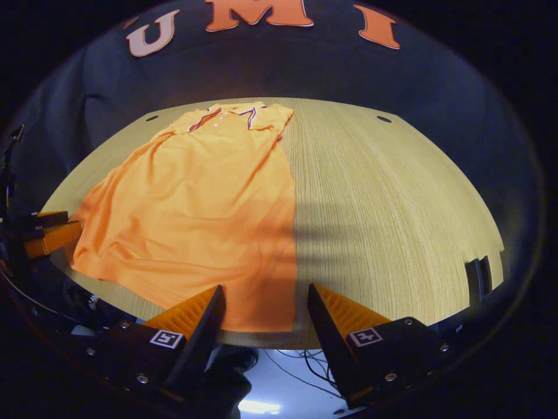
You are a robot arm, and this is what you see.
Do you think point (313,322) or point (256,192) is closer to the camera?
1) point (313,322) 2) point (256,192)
1)
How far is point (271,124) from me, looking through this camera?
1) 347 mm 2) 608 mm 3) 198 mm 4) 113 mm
1)
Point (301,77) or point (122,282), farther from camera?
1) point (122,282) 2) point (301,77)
2)
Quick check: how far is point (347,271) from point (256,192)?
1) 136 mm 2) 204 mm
1)
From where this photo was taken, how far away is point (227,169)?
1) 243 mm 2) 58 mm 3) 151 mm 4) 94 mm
1)
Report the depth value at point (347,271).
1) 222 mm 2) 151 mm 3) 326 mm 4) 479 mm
2)
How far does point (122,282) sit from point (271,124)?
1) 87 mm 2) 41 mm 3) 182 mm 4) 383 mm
4)
